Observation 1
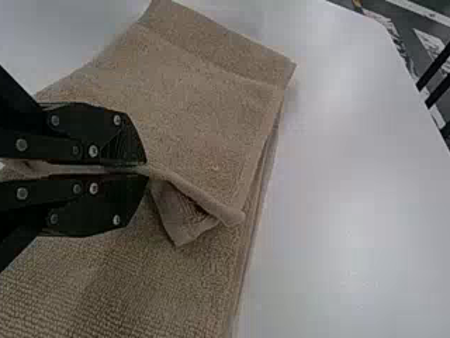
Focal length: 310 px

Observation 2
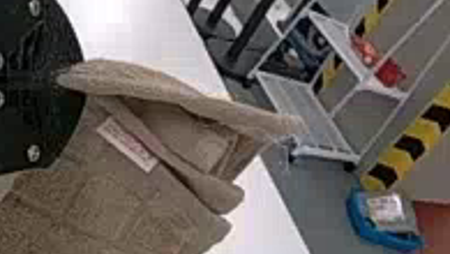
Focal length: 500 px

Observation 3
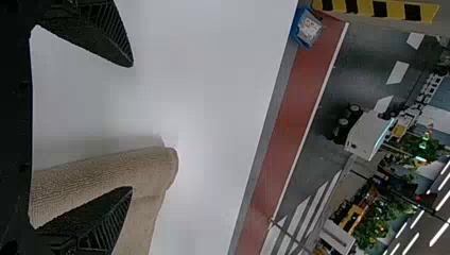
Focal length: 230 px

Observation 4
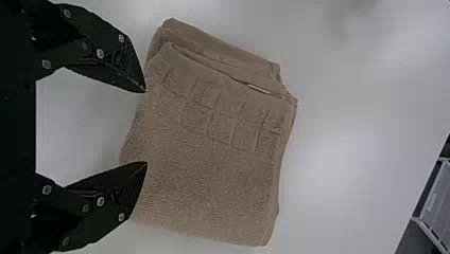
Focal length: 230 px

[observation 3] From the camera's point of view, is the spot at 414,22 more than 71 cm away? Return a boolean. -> True
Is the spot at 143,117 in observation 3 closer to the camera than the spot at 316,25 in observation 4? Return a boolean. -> True
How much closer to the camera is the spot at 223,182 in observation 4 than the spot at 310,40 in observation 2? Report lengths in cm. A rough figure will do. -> 263 cm.
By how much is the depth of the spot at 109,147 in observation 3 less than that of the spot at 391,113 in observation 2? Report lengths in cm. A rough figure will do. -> 196 cm.
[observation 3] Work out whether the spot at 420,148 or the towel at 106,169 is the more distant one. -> The spot at 420,148.
